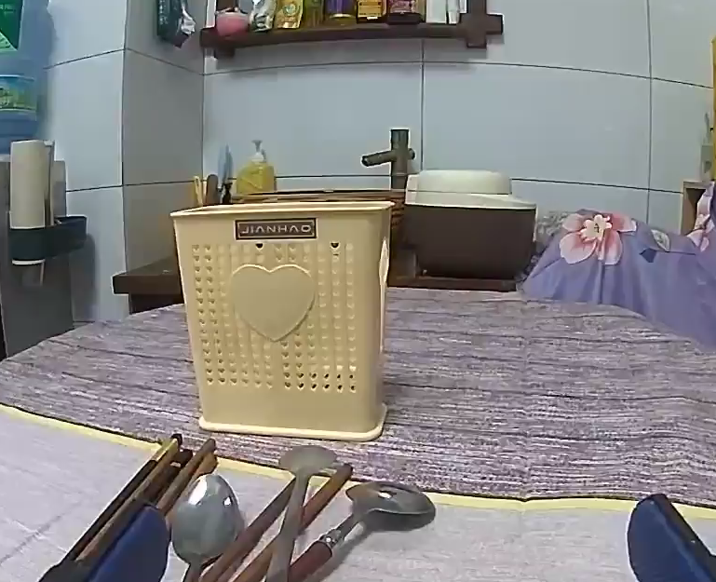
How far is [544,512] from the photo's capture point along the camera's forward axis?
0.28 metres

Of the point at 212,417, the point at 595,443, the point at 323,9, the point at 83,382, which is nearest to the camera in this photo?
the point at 595,443

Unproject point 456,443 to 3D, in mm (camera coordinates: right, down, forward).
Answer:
(65, 101, 367)

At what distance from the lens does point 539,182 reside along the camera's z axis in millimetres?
1375

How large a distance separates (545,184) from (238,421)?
3.887 ft

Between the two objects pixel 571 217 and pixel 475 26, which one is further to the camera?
pixel 475 26

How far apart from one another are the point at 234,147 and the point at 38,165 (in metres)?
0.63

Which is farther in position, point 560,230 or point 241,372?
point 560,230

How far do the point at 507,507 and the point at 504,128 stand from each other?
1233 millimetres

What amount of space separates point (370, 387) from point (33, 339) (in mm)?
973

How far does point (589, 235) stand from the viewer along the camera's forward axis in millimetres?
940

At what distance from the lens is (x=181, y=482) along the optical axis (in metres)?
0.31

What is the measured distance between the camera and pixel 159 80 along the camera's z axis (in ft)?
4.05

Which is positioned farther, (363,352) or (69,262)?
(69,262)

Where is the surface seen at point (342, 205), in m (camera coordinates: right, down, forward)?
(-0.010, -0.053, 0.349)

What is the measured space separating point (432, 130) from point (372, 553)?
1.27 m

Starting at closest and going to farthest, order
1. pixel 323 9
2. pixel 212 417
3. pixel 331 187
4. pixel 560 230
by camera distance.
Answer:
pixel 212 417 < pixel 560 230 < pixel 323 9 < pixel 331 187

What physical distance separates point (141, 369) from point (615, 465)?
1.400 feet

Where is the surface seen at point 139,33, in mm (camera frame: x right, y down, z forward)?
(-490, -577, 1117)

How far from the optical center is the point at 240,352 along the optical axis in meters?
0.38

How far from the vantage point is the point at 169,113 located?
1.30m

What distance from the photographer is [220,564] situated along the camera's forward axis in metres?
0.23

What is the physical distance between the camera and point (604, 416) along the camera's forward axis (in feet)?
1.28
